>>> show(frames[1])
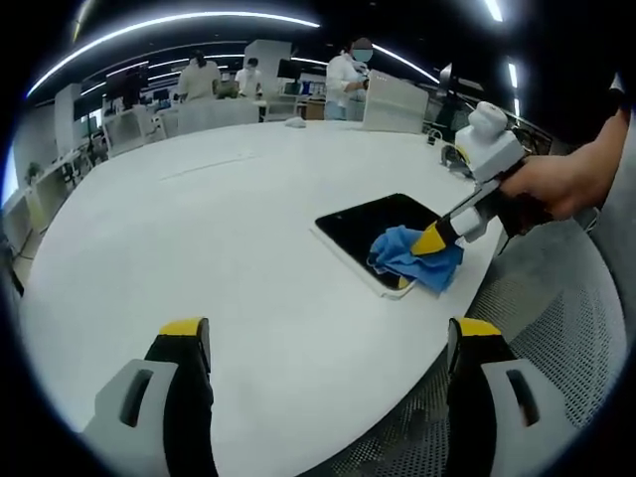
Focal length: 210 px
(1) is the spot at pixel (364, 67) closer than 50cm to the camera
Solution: No.
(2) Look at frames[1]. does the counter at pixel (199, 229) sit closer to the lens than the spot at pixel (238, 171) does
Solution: Yes.
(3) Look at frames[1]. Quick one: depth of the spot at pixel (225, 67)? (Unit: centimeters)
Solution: 371.4
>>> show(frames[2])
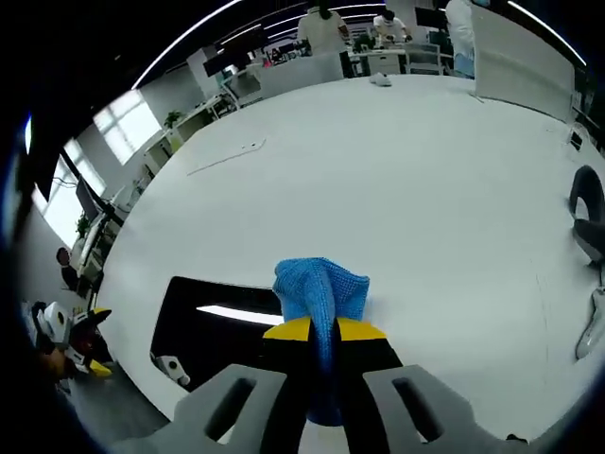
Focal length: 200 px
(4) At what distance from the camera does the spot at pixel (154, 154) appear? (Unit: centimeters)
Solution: 340.5
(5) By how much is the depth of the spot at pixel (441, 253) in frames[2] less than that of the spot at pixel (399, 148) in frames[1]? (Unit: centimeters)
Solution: 65.2
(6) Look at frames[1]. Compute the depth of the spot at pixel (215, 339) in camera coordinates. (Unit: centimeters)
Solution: 16.0
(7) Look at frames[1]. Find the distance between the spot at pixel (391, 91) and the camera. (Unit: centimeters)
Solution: 98.5
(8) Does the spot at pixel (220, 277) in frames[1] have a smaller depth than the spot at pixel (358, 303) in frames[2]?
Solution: No.
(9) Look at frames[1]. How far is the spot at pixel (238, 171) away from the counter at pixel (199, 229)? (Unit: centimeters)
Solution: 23.1
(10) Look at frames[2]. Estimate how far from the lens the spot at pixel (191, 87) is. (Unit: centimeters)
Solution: 377.2
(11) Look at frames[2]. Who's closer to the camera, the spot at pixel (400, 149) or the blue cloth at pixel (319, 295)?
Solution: blue cloth at pixel (319, 295)
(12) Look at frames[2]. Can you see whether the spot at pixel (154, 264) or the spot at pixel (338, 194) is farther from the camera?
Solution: spot at pixel (154, 264)
